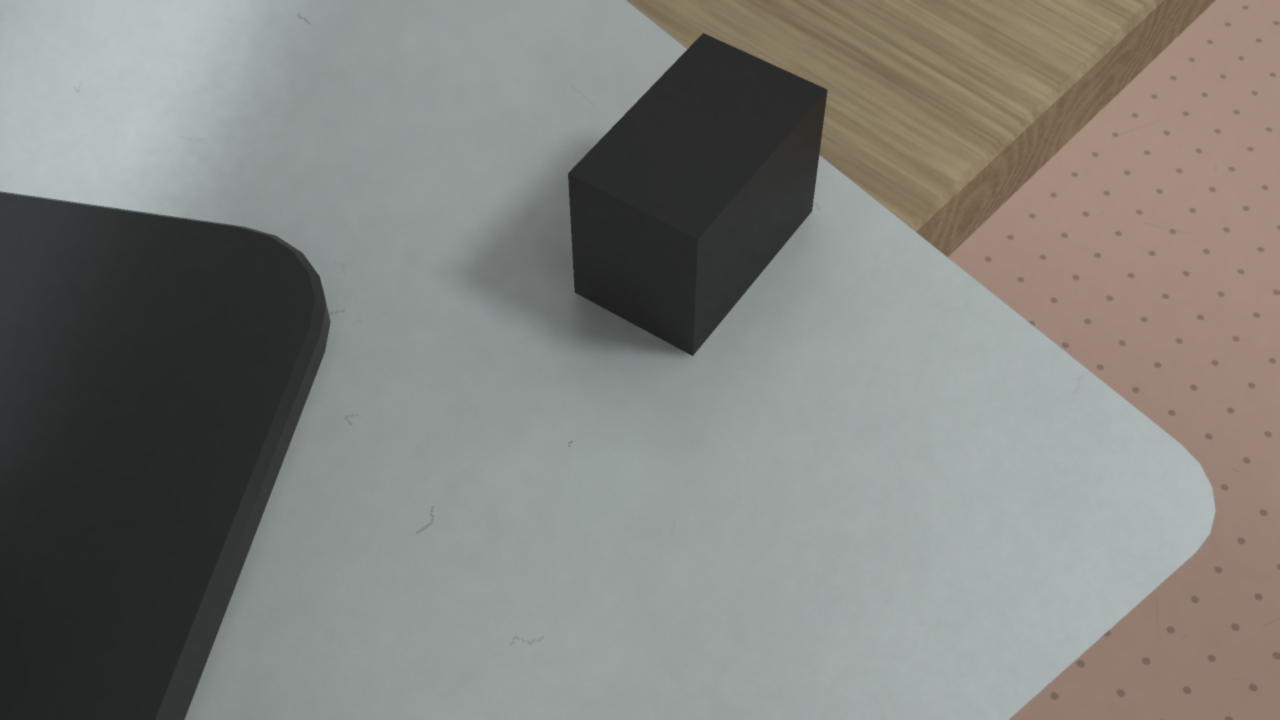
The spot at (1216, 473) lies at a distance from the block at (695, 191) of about 917 millimetres.
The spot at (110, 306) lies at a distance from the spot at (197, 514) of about 57 millimetres.
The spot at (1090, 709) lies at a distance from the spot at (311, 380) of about 813 millimetres.
